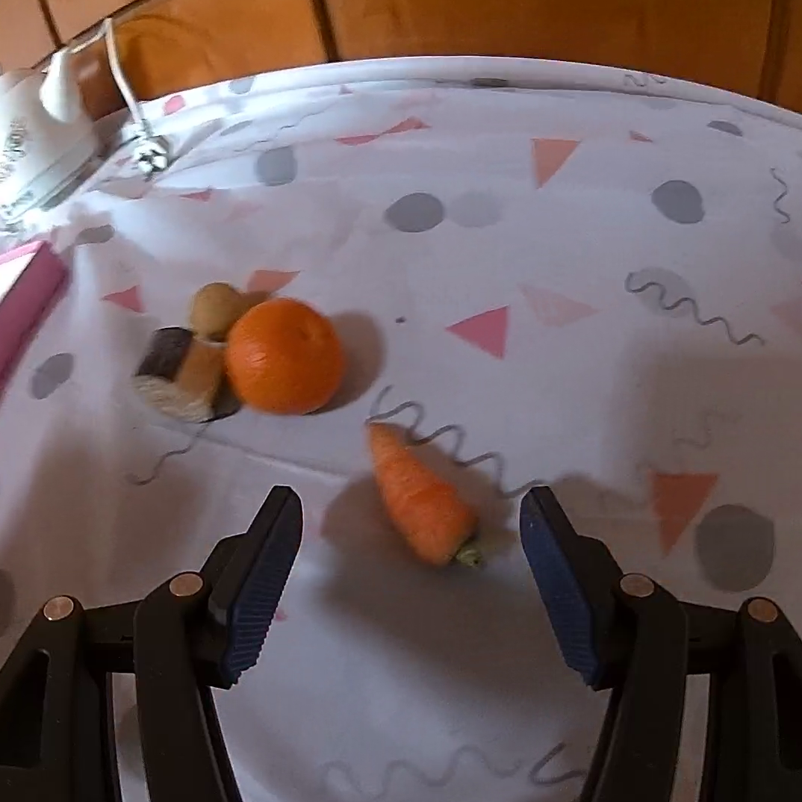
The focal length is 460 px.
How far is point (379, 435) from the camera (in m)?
0.14
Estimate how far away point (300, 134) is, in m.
0.29
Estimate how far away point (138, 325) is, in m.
0.20
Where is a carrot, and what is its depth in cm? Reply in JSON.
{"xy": [420, 498], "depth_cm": 11.9}
